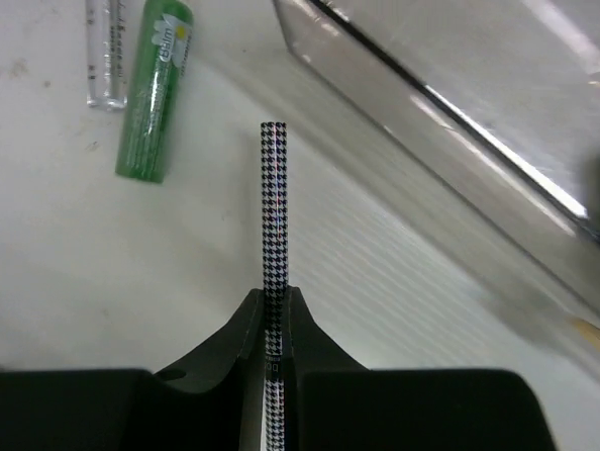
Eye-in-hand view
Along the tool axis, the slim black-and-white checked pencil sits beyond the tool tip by 3.8 cm.
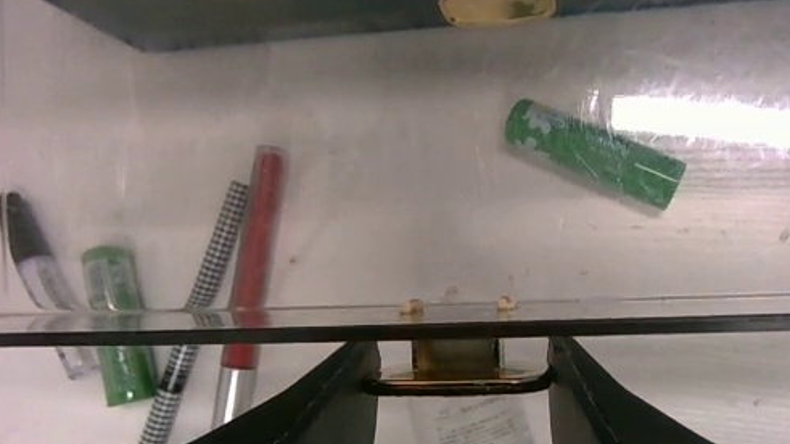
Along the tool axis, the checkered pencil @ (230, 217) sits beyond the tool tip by 11.0 cm.
